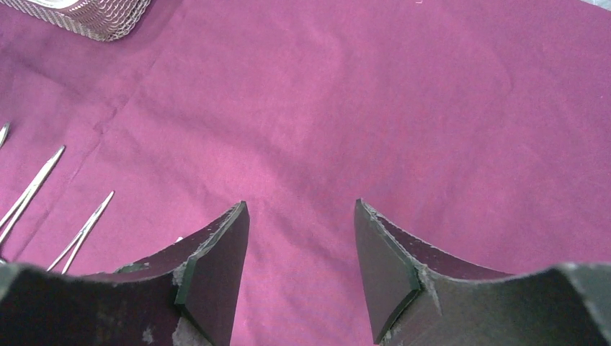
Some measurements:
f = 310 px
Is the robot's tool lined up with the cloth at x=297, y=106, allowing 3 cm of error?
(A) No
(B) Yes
A
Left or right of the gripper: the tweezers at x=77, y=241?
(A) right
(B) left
B
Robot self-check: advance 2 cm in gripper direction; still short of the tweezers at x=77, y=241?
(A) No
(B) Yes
B
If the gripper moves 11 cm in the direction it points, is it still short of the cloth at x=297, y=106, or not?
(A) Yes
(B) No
A
